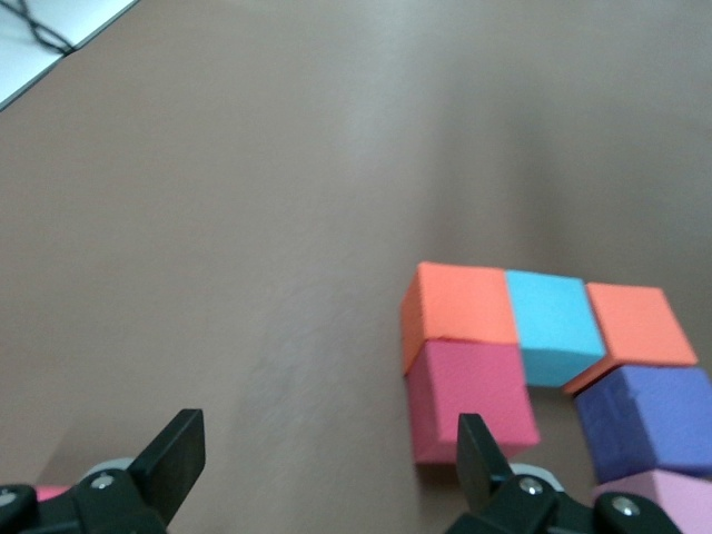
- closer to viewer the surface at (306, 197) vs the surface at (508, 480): The surface at (508, 480)
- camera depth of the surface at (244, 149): 43.0 cm
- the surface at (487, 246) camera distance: 40.0 cm
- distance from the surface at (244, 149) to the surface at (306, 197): 8.8 cm
